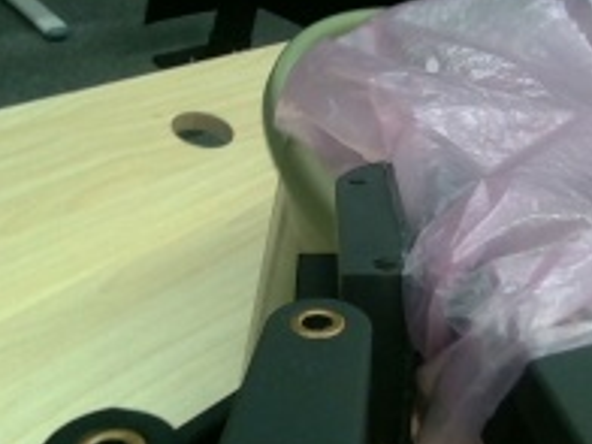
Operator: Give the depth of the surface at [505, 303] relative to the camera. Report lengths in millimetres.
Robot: 73 millimetres.
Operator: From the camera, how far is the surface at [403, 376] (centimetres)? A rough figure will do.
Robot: 8 centimetres.
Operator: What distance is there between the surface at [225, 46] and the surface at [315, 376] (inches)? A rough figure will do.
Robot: 71 inches.
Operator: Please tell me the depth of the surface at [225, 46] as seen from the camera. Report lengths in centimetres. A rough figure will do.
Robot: 178 centimetres.
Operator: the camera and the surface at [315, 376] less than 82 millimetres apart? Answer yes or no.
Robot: Yes.
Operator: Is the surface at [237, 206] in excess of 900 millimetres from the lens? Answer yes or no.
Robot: No.
